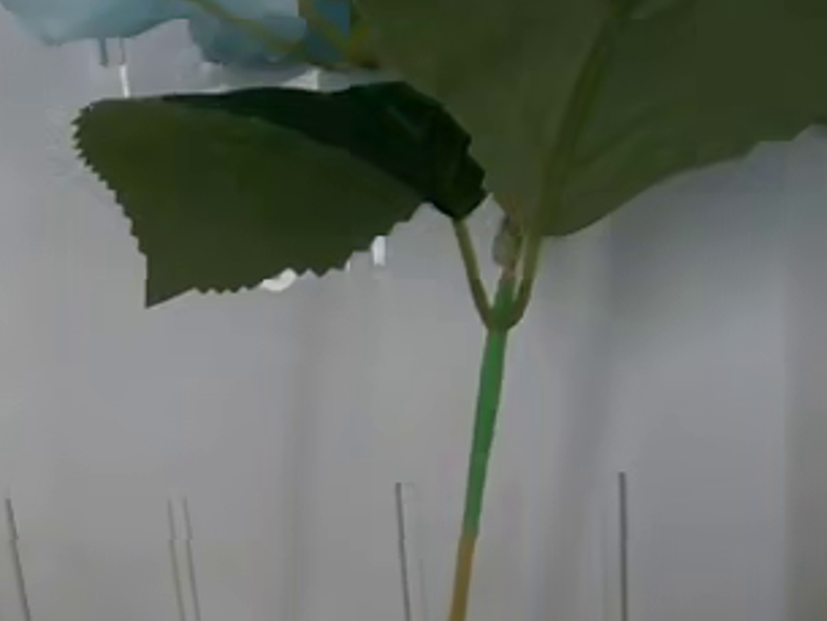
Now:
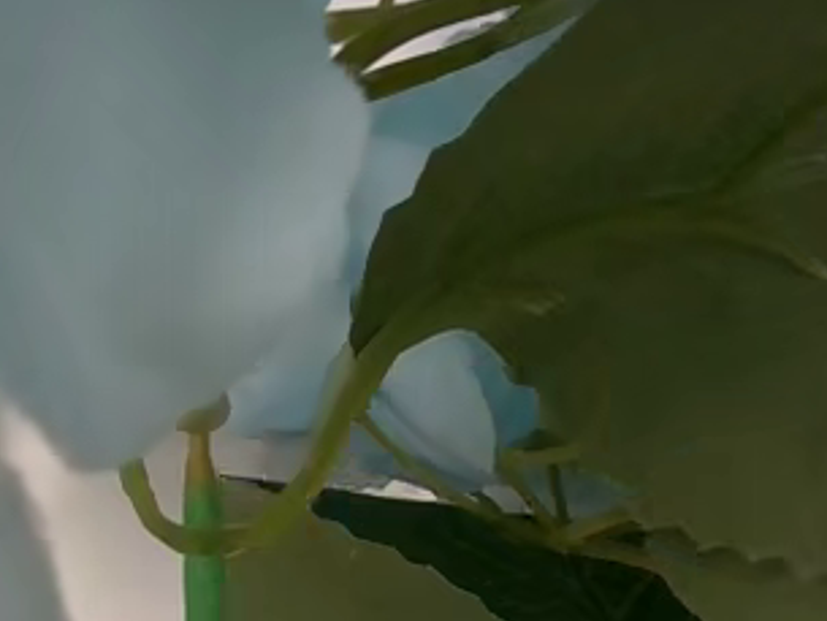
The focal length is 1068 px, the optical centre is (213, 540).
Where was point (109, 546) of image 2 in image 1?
[16, 198]
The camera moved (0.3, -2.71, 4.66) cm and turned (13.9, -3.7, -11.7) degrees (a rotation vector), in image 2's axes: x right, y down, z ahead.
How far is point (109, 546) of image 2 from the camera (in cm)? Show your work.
Same point in image 1: (16, 198)
Lens distortion: small
Without the rotation = (16, 198) rotated by (-13.9, 3.7, 11.7) degrees = (138, 444)
Parallax in y = 444 - 546 = -102 px
Pixels from centre = 444 - 540 = -96 px
Depth = (focal length × move down - pixels from centre × move ahead) / parallax = (1068 × (-2.71) - (-96) × 4.66) / (-102) = (-2894.28 - (-447.36)) / (-102) = -2446.92 / (-102) = 24.0 cm
